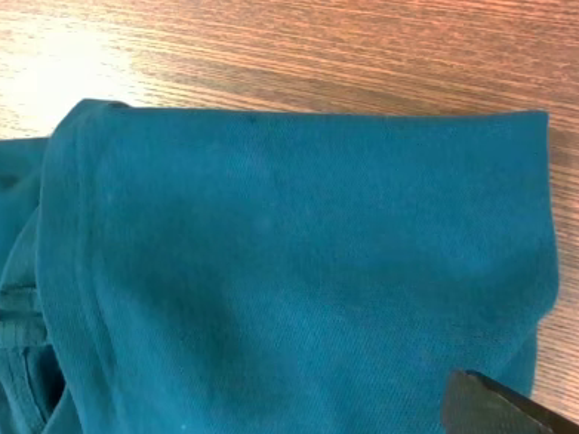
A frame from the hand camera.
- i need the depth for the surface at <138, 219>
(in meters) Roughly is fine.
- I'd estimate 0.19 meters.
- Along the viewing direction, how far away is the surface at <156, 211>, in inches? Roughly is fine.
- Roughly 8 inches.
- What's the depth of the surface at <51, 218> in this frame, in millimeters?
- I'd estimate 189 millimeters.
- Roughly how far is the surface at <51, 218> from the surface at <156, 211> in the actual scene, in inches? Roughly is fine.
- About 2 inches.
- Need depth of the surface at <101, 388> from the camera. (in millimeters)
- About 187 millimeters from the camera.
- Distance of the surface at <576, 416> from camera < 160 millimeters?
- No
